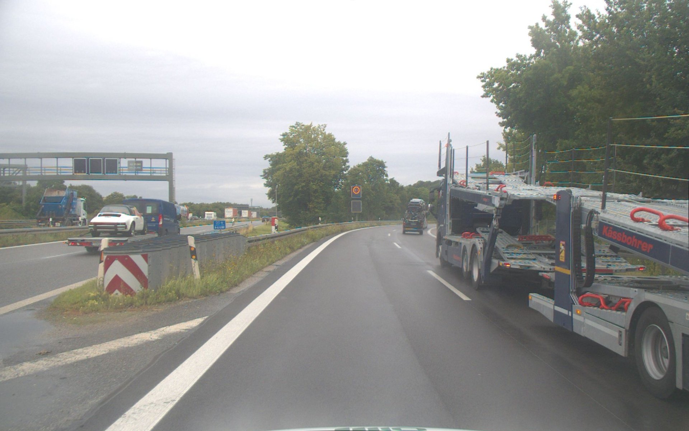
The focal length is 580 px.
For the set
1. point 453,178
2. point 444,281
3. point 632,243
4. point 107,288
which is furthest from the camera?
point 453,178

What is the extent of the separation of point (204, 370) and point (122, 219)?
1861cm

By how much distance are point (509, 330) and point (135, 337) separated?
4.94m

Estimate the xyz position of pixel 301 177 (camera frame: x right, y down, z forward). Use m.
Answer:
(-4.31, -2.86, 51.03)

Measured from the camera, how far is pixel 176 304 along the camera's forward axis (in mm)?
9733

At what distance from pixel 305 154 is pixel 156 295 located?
46072mm

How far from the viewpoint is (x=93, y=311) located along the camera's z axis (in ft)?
29.6

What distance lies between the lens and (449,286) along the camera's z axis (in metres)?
13.4

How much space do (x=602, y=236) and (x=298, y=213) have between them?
2217 inches

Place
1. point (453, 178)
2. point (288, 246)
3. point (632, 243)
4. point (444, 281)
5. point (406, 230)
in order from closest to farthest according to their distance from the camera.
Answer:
point (632, 243) < point (444, 281) < point (453, 178) < point (288, 246) < point (406, 230)

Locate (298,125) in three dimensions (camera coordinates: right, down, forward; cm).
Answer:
(-471, -749, 5283)

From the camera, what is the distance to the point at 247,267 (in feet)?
48.1

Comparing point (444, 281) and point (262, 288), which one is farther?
point (444, 281)

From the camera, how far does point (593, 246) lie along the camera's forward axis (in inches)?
258

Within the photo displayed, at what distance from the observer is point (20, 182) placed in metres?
69.2

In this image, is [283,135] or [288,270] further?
[283,135]

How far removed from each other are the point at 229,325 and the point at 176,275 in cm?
361

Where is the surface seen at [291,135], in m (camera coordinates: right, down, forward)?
(-5.11, -6.30, 50.27)

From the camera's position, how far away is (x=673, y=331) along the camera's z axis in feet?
16.1

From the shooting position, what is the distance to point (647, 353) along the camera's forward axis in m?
5.39

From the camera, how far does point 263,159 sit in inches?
2083

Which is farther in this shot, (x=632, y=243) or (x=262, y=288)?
(x=262, y=288)

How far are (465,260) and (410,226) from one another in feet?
126
